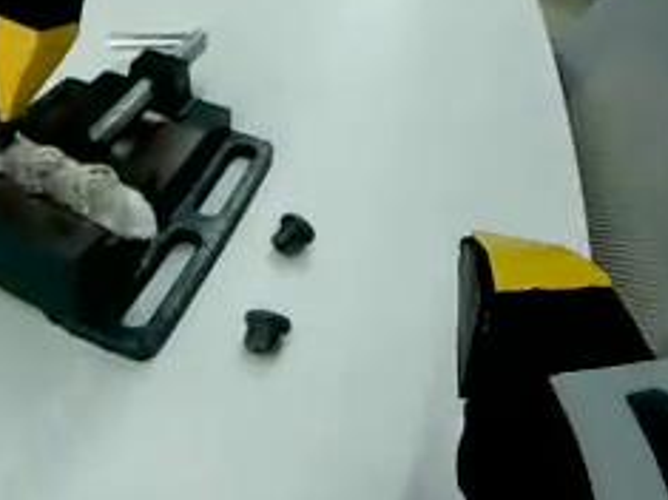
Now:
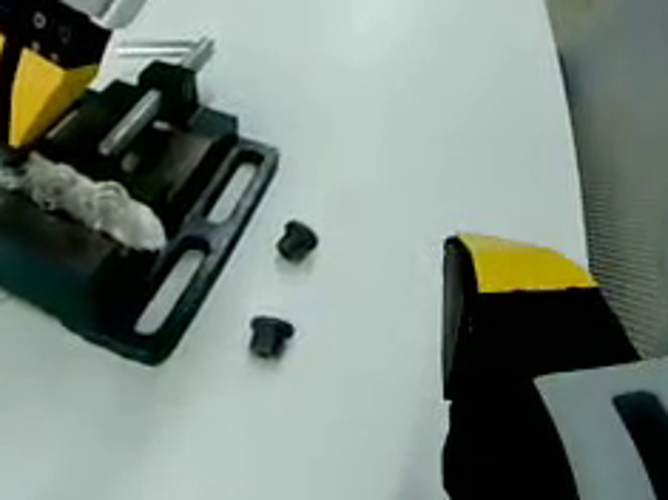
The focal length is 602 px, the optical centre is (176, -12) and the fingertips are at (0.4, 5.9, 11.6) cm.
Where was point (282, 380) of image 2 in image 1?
[278, 375]
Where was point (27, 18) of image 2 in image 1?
out of view
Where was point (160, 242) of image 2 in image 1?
[151, 232]
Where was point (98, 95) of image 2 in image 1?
[87, 84]
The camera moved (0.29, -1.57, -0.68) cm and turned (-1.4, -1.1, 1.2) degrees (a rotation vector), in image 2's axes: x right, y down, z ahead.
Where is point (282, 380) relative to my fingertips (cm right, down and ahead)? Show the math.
Match in image 1: (278, 375)
Lens distortion: too large to triangulate
Depth by eye ~ 20.3 cm
Right of the camera ~ 4.3 cm
Down from the camera ~ 15.9 cm
Offset = (right, down, depth) - fingertips = (4.3, 15.9, 20.3) - (0.4, 5.9, 11.6) = (3.9, 10.0, 8.7) cm
Between the fingers? no
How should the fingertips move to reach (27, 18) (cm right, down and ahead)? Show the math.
Match in image 1: out of view, so can't triangulate
Depth by eye ~ 22.1 cm
Right of the camera = (x - centre x) * depth / focal length = (27 - 176) * 22.1 / 602 = -5.5 cm
Down from the camera = (y - centre y) * depth / focal length = (18 - (-12)) * 22.1 / 602 = 1.1 cm
Offset = (right, down, depth) - fingertips = (-5.5, 1.1, 22.1) - (0.4, 5.9, 11.6) = (-5.9, -4.8, 10.5) cm
Between the fingers? no
